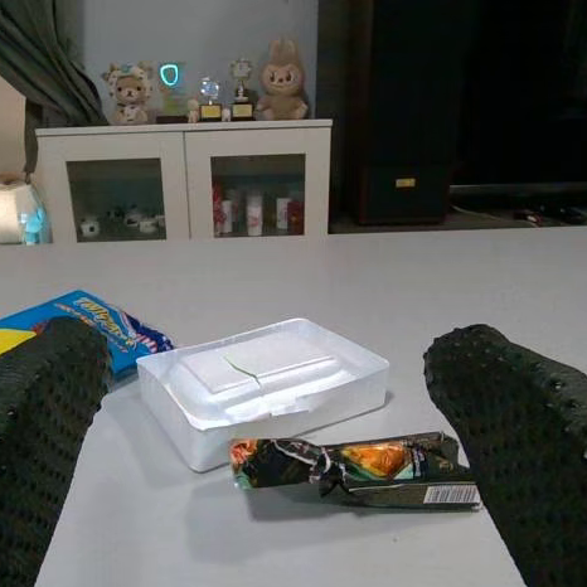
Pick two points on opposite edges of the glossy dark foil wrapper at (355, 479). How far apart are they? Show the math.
Real size ≈ 2.8 cm
Opposite edges: (355, 442), (355, 503)
Apparent size = 503 − 442 = 61 px
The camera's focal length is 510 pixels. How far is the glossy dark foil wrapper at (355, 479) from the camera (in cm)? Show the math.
Depth = focal length × real size / apparent size = 510 × 2.8 / 61 = 23.4 cm
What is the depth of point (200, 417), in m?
0.287
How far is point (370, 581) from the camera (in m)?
0.216
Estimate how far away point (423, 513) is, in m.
0.249
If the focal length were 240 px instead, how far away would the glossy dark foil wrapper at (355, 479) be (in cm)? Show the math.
Depth = focal length × real size / apparent size = 240 × 2.8 / 61 = 11.0 cm
